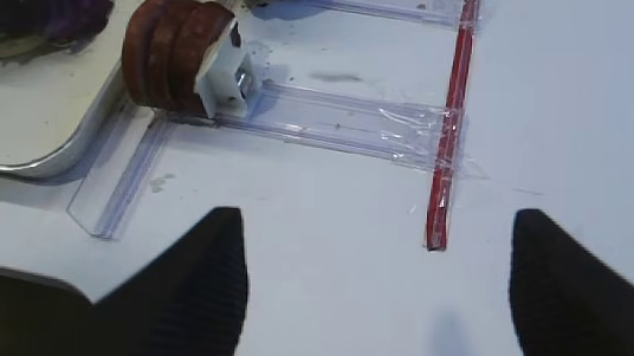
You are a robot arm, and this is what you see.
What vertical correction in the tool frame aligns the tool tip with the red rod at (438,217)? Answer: down 9.9 centimeters
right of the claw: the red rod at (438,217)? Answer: yes
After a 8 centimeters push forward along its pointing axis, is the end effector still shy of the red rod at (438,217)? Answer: yes
